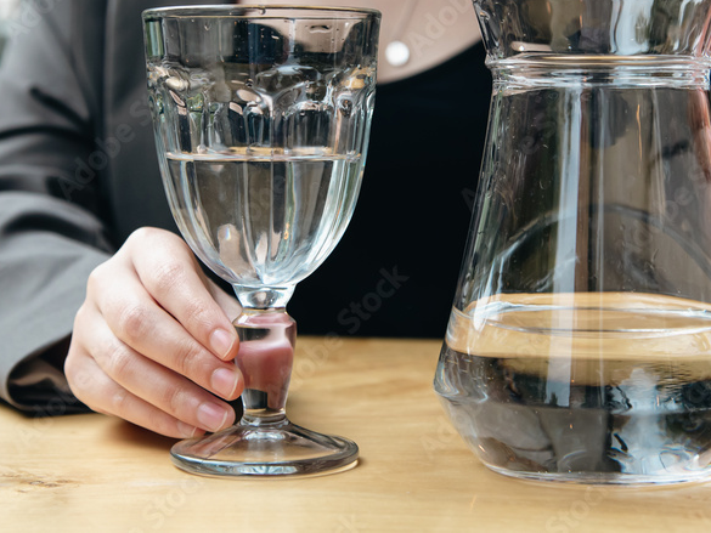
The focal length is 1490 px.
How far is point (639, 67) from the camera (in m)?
0.488
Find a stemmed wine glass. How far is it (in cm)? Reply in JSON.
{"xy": [263, 187], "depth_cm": 50.8}
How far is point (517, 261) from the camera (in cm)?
49.1
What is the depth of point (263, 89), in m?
0.505
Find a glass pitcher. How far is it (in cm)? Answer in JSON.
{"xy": [604, 227], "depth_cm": 48.3}
